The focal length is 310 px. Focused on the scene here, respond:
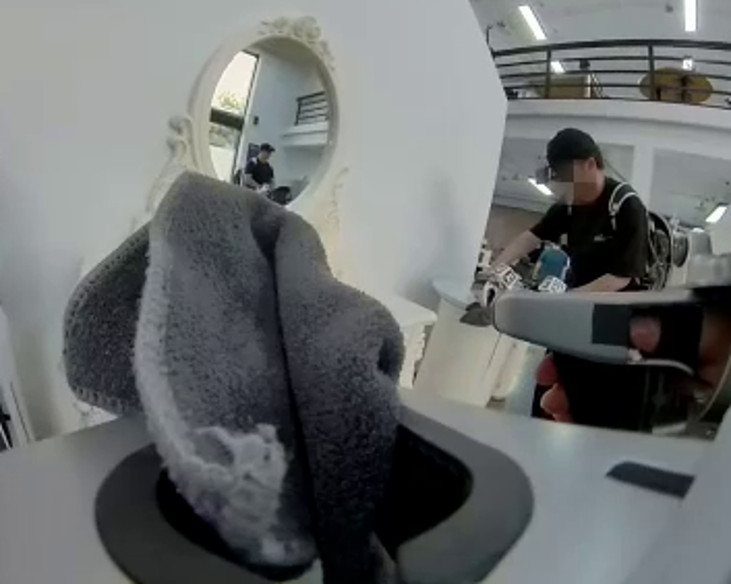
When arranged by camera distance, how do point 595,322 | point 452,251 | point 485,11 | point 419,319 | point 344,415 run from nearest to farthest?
point 344,415 → point 595,322 → point 419,319 → point 452,251 → point 485,11

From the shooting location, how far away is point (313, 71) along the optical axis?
89.0 cm

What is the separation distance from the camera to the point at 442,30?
1.257m

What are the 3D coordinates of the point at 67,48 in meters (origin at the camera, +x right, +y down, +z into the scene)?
(-0.675, -0.545, 0.379)

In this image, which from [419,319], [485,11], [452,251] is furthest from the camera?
[485,11]

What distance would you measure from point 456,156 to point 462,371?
1.113 m

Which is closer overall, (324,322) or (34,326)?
(324,322)

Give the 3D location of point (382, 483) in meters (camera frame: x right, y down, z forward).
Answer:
(0.006, 0.050, 0.079)

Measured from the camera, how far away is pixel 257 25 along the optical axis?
0.664 meters

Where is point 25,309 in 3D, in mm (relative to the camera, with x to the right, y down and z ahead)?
(-829, 86, 515)

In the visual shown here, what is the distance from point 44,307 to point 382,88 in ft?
4.436

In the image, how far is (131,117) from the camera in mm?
558

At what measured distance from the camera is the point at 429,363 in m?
1.595

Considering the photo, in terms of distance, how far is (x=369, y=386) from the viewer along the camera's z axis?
0.079 meters

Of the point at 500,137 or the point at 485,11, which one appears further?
the point at 485,11

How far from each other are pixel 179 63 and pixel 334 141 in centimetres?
56.9

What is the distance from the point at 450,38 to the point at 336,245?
1280 millimetres

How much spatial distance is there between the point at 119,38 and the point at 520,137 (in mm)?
4342

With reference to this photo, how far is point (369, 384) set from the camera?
80mm

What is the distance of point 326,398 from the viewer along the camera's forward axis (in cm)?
7.7

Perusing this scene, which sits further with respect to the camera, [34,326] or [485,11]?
[485,11]

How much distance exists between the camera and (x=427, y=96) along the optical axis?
1.298 meters

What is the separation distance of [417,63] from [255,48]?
80.3 cm
